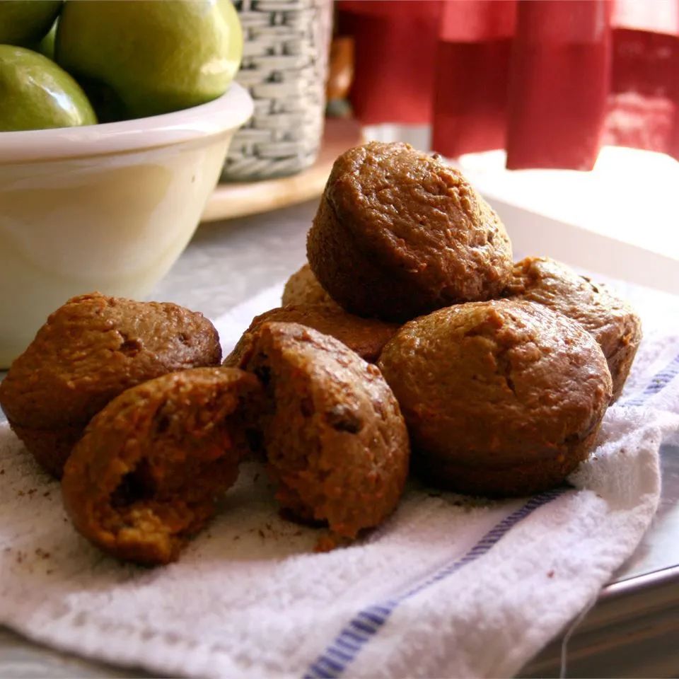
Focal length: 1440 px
> To pick up the carrot muffin located at <497, 395>, how wide is it across? (in inches)
2.7 inches
